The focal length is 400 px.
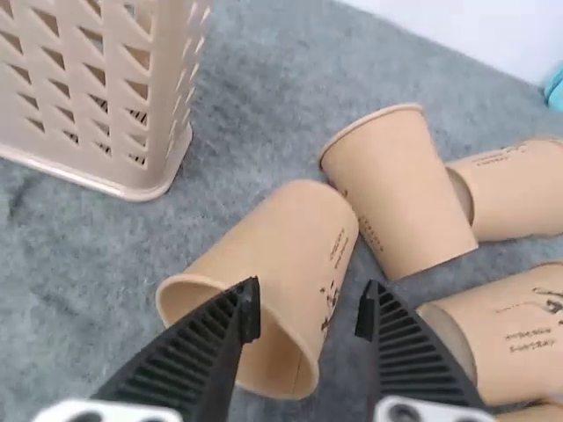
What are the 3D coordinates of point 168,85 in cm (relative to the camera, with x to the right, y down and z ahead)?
(-5.0, -5.2, 16.4)

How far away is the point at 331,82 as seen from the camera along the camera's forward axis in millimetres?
317

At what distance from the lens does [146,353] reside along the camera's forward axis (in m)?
0.088

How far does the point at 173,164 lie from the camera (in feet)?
0.773

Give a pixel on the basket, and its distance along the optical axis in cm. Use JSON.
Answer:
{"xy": [106, 88], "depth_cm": 16.0}

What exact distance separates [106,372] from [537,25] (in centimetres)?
49.8

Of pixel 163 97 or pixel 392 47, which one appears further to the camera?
pixel 392 47

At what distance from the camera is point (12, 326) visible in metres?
0.172

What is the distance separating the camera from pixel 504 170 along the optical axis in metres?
0.246

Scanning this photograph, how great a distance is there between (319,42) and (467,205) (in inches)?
7.35

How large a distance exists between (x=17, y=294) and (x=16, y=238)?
0.092ft

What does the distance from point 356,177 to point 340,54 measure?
0.521 feet

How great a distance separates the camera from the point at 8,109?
0.595ft

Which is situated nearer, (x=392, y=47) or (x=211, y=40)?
(x=211, y=40)

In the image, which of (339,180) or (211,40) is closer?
(339,180)

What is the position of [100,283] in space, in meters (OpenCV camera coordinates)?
(-0.091, 0.035, 0.192)

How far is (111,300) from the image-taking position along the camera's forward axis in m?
0.190

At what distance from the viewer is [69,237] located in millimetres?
198
